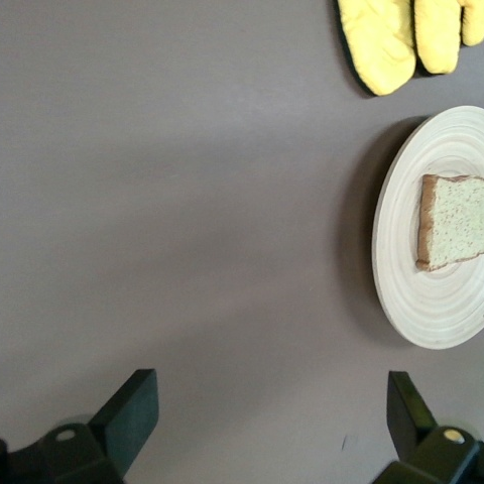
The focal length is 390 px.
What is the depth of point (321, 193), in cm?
40.4
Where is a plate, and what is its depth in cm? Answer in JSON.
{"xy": [414, 293], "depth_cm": 47.8}
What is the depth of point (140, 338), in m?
0.322
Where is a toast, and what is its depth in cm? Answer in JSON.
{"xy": [460, 220], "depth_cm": 48.7}
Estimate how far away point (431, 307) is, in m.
0.498
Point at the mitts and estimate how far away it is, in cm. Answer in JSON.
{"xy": [403, 35], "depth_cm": 41.3}
